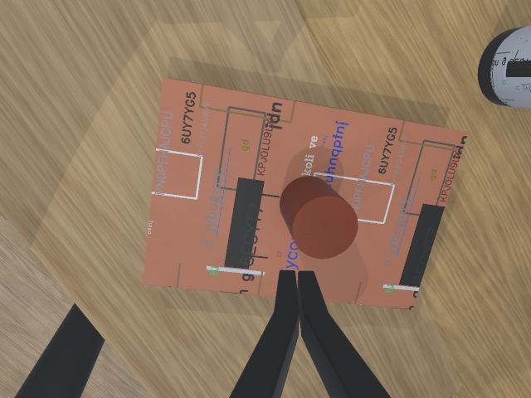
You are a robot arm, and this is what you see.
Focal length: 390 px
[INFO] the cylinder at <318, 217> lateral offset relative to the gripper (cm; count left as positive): -2
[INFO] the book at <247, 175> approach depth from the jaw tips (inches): 6
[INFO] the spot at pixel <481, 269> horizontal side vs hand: right
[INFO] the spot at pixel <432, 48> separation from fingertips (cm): 24
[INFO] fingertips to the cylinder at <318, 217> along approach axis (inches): 4
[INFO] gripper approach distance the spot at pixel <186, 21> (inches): 7
